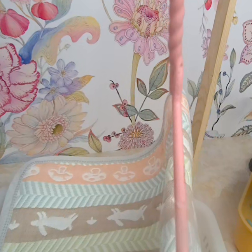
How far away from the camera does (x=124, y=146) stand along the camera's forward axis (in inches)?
25.44

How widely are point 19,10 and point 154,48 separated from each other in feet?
0.818

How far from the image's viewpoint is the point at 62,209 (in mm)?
319

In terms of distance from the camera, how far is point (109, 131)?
0.613 meters

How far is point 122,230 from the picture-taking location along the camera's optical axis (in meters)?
0.298

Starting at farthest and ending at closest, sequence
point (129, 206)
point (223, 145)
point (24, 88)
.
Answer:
1. point (223, 145)
2. point (24, 88)
3. point (129, 206)

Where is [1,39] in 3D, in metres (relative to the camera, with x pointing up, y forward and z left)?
(0.130, 0.475, 0.188)

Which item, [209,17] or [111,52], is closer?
[111,52]

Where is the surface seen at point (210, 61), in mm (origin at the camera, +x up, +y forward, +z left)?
(89, 364, -124)

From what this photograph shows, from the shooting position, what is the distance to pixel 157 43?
0.566 metres

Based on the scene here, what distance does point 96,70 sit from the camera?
0.545m

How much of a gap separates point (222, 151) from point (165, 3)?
1.274ft

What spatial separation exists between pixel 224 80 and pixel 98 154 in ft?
1.231

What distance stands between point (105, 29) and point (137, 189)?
0.313 meters

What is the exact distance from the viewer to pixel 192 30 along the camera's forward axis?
58.4 cm

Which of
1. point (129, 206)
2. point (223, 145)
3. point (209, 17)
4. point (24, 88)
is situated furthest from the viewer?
point (223, 145)

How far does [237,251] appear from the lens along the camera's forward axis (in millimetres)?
401

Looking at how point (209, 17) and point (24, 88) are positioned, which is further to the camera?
point (209, 17)

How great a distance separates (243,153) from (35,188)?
0.568 m

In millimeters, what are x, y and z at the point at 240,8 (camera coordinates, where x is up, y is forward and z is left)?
(275, 603, -286)

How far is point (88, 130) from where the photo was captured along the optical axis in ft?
1.952

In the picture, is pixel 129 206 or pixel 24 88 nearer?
pixel 129 206

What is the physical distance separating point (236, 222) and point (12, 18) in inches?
19.73
